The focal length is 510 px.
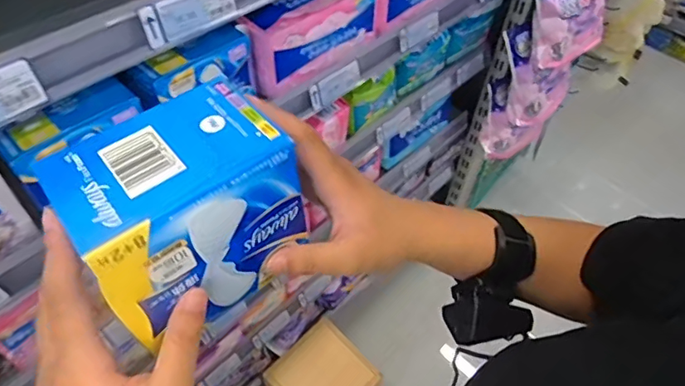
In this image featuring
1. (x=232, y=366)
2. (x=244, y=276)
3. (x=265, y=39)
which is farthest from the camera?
(x=232, y=366)

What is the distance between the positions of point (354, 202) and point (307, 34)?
1.217 feet

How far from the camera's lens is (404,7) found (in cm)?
73.5

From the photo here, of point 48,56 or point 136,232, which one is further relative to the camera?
point 48,56

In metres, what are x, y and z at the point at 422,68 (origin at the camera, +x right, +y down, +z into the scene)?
(0.155, -0.242, 0.962)

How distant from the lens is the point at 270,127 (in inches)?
10.23

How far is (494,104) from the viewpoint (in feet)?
3.769

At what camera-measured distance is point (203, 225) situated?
247 millimetres

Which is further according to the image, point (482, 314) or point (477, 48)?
point (477, 48)

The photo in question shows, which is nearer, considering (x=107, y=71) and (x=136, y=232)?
(x=136, y=232)

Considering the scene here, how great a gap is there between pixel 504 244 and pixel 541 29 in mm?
713

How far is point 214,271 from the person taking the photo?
0.889 feet

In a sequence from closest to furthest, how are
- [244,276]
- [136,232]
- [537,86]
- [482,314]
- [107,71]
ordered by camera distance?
[136,232]
[244,276]
[482,314]
[107,71]
[537,86]

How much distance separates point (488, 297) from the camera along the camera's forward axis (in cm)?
38.0

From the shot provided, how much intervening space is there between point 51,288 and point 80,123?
0.284 meters

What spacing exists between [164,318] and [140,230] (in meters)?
0.059

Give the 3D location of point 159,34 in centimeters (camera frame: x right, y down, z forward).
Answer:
(-16.3, -14.2, 44.1)

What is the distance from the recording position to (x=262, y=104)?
28.7cm

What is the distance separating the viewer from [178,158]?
0.248 m

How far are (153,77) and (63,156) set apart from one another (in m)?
0.297

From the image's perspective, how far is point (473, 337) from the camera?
14.32 inches

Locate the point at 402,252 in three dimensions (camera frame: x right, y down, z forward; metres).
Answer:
(0.038, 0.037, 0.327)

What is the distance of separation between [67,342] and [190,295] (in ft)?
0.189
